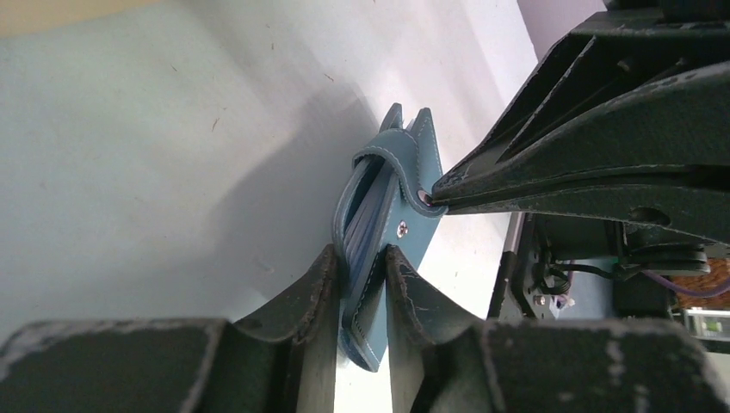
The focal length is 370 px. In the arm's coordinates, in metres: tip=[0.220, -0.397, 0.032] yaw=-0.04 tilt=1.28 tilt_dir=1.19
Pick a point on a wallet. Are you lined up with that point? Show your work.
Wallet: at (386, 214)
Where the gripper would land if it went straight down: (363, 251)
Gap right in the picture ≈ -0.008 m (measured parallel to the ground, though from here the point appears right of the landing spot)
Gap up in the picture ≈ 0.012 m
Picture right, in the arm's axes = (cos(yaw), sin(yaw)) = (cos(-0.04), sin(-0.04)) = (0.999, -0.040)
Picture up, in the arm's axes = (-sin(yaw), cos(yaw)) = (0.040, 0.999)
Move = gap right · picture right + gap up · picture up = -0.008 · (0.999, -0.040) + 0.012 · (0.040, 0.999) = (-0.008, 0.012) m
Goal = tip + move = (0.220, -0.397) + (-0.008, 0.012) = (0.212, -0.385) m
Distance to move = √((-0.008)² + 0.012²) = 0.014 m
Lined up (within 0.02 m)? 0.014 < 0.02, so yes
